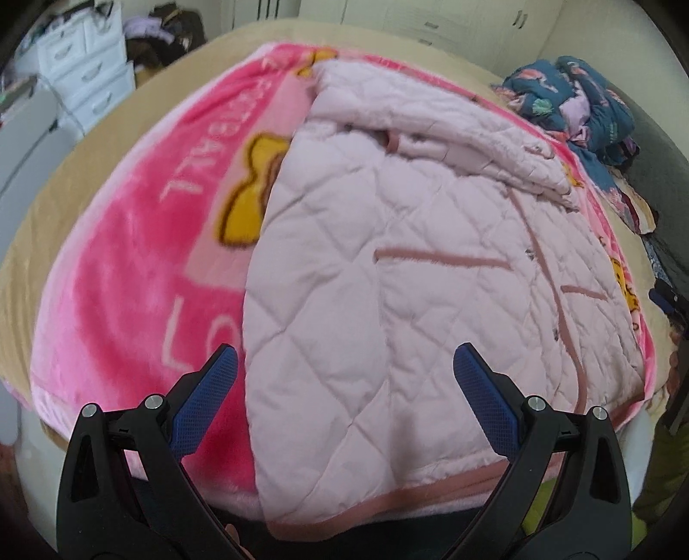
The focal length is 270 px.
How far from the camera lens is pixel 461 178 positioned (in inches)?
11.39

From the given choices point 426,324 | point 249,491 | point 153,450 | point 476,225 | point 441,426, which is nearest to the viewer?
point 153,450

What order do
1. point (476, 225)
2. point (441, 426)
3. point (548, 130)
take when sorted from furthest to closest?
point (548, 130)
point (476, 225)
point (441, 426)

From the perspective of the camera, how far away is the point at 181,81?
37.0 cm

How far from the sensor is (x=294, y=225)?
0.191 m

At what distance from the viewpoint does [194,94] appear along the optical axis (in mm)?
317

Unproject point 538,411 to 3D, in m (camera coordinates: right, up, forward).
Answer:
(0.060, -0.042, 0.057)

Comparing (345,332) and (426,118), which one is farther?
(426,118)

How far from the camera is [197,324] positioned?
16.3 centimetres

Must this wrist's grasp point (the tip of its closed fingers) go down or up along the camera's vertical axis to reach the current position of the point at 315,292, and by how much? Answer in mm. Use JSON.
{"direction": "up", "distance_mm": 24}

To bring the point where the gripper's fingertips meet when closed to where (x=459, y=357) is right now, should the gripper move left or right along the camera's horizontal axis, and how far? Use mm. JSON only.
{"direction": "right", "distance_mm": 52}

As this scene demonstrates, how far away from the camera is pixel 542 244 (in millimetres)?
270

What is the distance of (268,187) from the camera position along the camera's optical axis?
0.244m

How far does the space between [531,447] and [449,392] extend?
0.379 feet

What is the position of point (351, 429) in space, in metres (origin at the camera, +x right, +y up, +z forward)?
(0.004, -0.086, 0.130)

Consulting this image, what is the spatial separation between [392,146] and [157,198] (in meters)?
0.258

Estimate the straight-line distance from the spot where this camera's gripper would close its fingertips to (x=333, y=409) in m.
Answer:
0.039

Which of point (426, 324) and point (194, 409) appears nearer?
point (194, 409)

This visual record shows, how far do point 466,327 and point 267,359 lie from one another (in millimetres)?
137

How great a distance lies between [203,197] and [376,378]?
8.57 inches

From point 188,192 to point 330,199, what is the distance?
5.60 inches

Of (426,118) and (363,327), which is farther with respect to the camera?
(426,118)

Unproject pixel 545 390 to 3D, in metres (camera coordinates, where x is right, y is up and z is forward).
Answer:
(0.172, -0.099, 0.162)

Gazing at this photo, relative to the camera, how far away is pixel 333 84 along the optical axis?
0.935ft

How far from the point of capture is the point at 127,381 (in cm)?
12.7

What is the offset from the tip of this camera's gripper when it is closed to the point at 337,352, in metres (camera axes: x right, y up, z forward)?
(-0.003, -0.010, 0.017)

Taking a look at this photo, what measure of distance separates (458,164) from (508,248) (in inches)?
5.08
